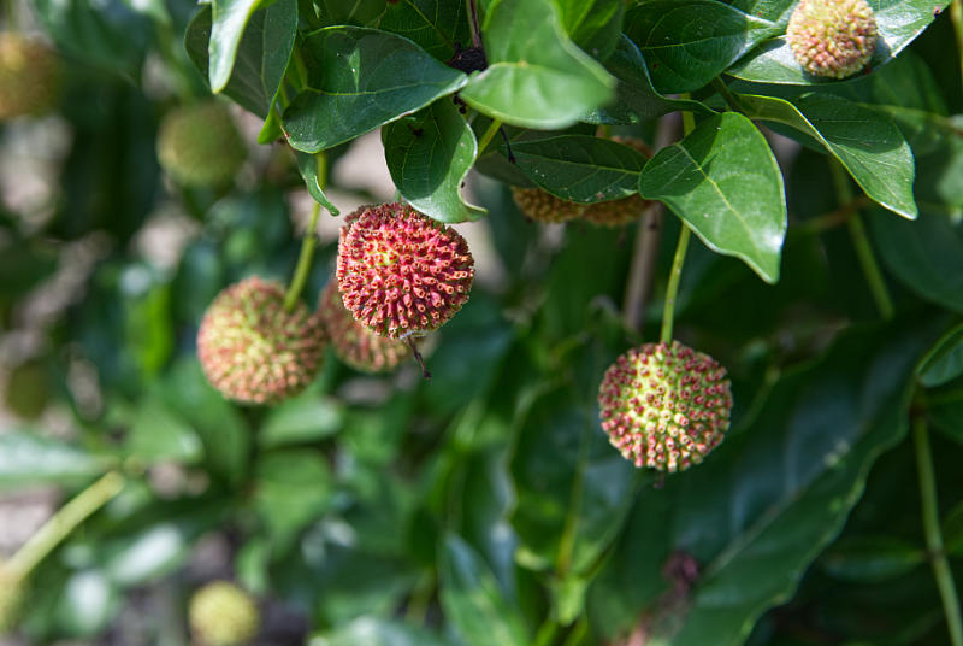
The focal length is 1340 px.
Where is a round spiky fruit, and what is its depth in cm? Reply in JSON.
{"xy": [402, 270], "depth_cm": 18.1}
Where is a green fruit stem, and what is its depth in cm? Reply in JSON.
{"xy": [862, 244], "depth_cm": 26.4}
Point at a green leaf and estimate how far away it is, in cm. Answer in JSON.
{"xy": [361, 84], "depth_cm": 17.8}
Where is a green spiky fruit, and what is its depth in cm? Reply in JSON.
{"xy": [665, 405], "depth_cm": 19.1}
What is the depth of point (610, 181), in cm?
18.7
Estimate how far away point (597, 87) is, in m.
0.150
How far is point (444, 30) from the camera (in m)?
0.184
